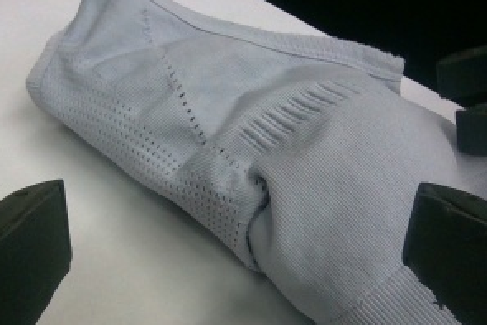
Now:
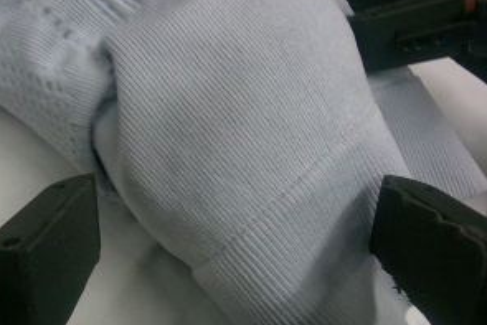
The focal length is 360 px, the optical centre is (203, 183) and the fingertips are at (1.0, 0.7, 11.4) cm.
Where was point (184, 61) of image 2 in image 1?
[315, 187]
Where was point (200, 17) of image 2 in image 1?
[324, 156]
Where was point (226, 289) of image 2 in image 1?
out of view
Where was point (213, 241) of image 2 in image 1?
[339, 308]
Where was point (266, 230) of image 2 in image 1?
[378, 303]
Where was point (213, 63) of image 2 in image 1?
[335, 188]
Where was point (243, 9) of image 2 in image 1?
[354, 149]
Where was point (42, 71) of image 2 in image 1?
[218, 189]
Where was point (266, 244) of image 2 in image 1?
[378, 313]
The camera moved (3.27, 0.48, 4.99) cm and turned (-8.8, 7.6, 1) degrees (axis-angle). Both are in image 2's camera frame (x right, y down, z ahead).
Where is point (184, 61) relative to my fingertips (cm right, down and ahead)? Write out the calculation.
In image 1: (315, 187)
Lens distortion: small
Corrected for the turn = (315, 187) rotated by (8.8, -7.6, -1) degrees = (265, 131)
Shift in x = 265 - 184 = 81 px
Pixels from centre = 265 - 203 = 62 px
Depth = (focal length × move right - pixels from centre × move ahead) / shift = (360 × 3.27 - 62 × 4.99) / 81 = (1177.2 - 309.38) / 81 = 867.82 / 81 = 10.7 cm
Right of the camera = (x - centre x) × depth / focal length = (184 - 203) × 10.7 / 360 = -0.6 cm
Down from the camera = (y - centre y) × depth / focal length = (61 - 183) × 10.7 / 360 = -3.6 cm
From the fingertips = (right, down, depth) - fingertips = (-0.6, -3.6, 10.7) - (1.0, 0.7, 11.4) = (-1.6, -4.3, -0.7) cm
Would closing now pinch that exact spot? no
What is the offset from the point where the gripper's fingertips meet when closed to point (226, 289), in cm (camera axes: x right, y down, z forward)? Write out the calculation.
In image 1: out of view, so can't triangulate
Estimated depth ≈ 10.8 cm
Right of the camera = (x - centre x) × depth / focal length = (226 - 203) × 10.8 / 360 = 0.7 cm
Down from the camera = (y - centre y) × depth / focal length = (289 - 183) × 10.8 / 360 = 3.2 cm
From the fingertips = (right, down, depth) - fingertips = (0.7, 3.2, 10.8) - (1.0, 0.7, 11.4) = (-0.3, 2.5, -0.6) cm
Would closing now pinch that exact spot? no
